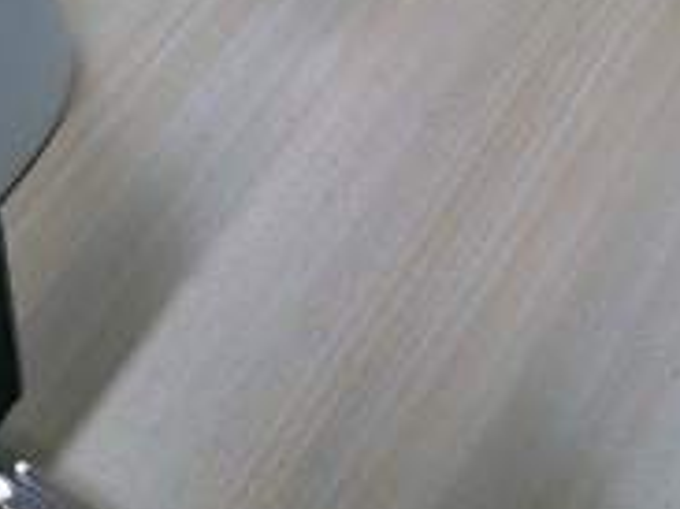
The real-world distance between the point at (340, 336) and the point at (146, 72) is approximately 7.4 cm.
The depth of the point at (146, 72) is 17.8 cm.
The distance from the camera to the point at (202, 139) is 17.1 cm.
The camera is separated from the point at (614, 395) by 14.6 cm.
